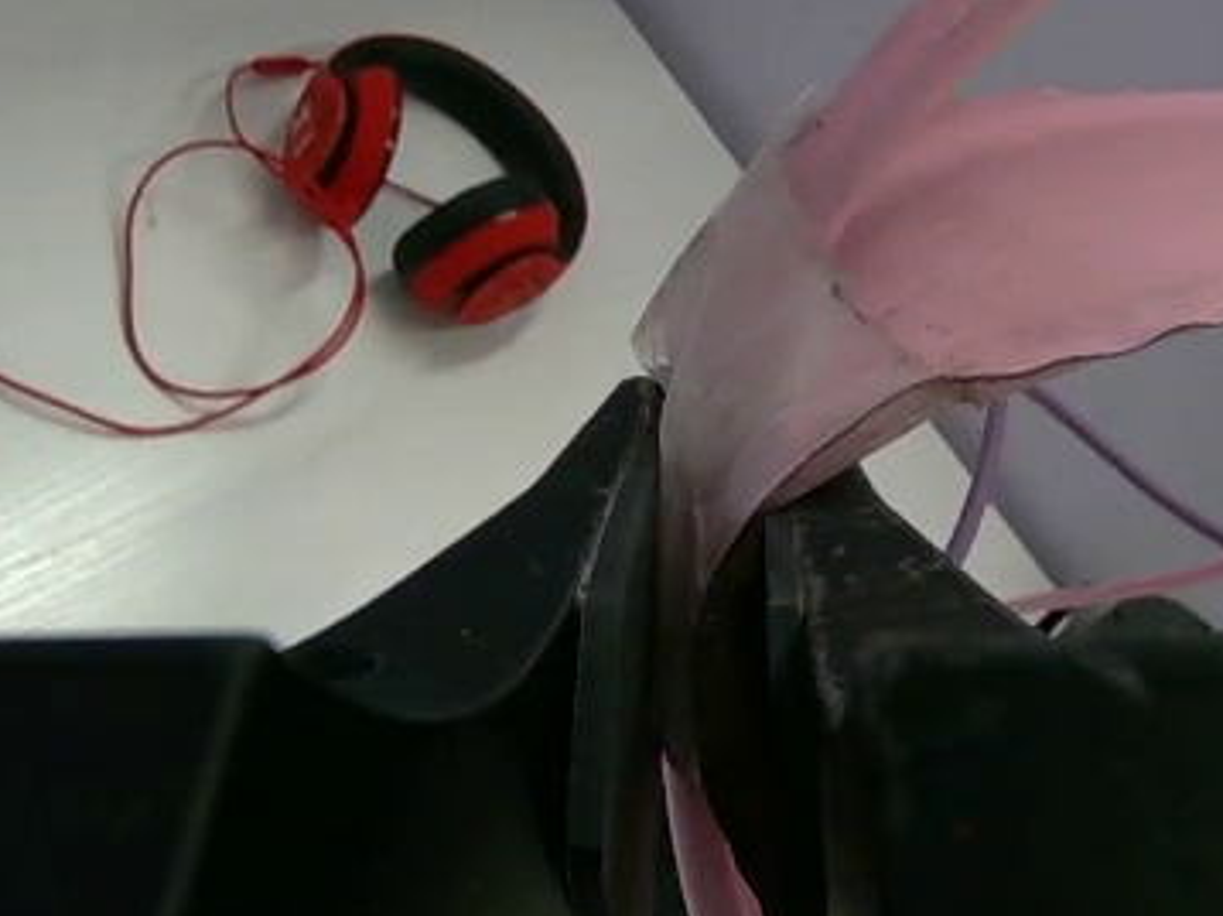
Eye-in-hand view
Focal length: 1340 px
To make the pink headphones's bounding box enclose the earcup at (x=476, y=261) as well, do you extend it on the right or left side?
Left
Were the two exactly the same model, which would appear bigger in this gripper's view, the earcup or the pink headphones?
The pink headphones
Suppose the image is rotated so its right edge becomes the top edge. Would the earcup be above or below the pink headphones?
Below
